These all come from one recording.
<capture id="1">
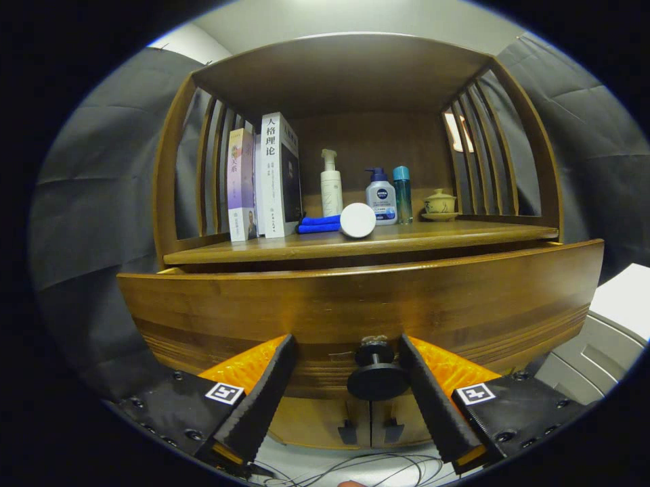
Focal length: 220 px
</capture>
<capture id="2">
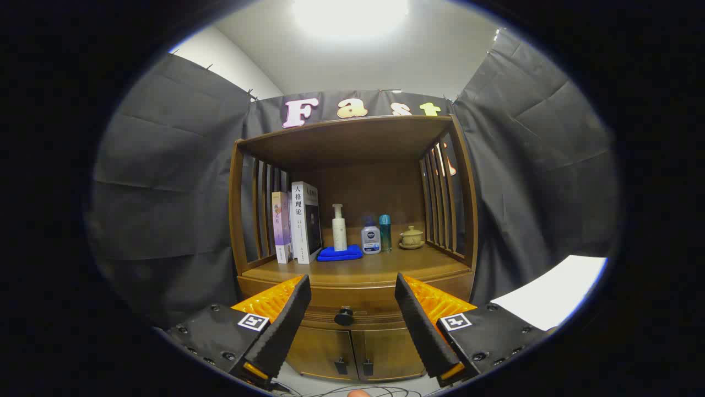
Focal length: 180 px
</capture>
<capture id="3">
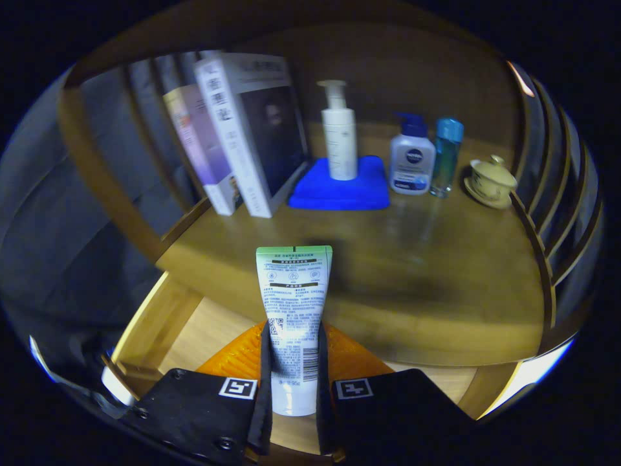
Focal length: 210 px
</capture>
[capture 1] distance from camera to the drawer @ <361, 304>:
0.137 meters
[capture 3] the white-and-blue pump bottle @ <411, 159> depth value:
0.244 meters
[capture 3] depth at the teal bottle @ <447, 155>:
0.224 meters
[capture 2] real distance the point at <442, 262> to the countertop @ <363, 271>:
0.197 meters
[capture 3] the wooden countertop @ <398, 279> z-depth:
0.194 meters
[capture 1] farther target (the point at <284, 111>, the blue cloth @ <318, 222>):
The point at <284, 111>
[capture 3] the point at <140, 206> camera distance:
0.631 meters
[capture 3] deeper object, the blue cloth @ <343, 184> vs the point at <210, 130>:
The blue cloth @ <343, 184>
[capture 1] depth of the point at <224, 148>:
0.405 meters
